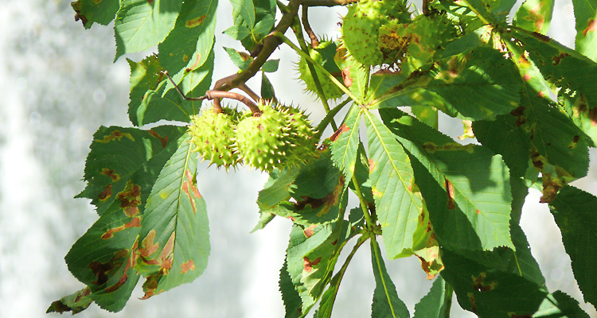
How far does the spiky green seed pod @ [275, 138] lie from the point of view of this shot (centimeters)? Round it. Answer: 44 centimeters
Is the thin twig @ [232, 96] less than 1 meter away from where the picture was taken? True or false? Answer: true
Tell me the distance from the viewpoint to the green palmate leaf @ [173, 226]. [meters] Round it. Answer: 0.48 meters
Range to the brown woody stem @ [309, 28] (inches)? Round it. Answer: 20 inches
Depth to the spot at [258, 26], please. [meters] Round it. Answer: 0.47 meters
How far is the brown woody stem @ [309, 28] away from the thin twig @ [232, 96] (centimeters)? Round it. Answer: 10 centimeters
